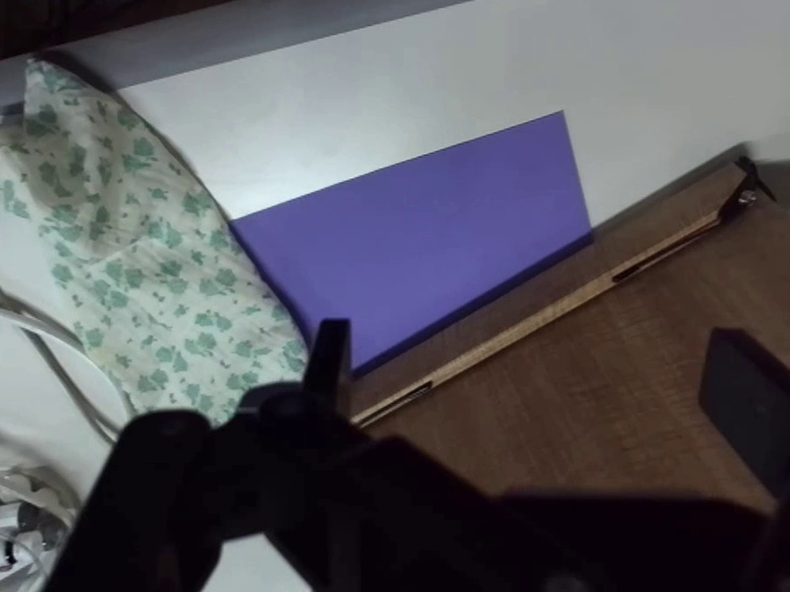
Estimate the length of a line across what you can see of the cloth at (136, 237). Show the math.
Physical size ≈ 13.5 cm
Endpoints: (61, 288), (206, 191)
Apparent size = √((206 - 61)² + (288 - 191)²) = 174 px
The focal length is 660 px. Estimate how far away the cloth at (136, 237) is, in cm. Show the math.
Distance = focal length × physical size / apparent size = 660 × 13.5 / 174 = 51.2 cm
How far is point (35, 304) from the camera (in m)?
0.508
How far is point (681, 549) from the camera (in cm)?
8.6
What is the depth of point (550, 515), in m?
0.091
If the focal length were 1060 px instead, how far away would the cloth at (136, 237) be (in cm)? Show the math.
Distance = focal length × physical size / apparent size = 1060 × 13.5 / 174 = 82.2 cm
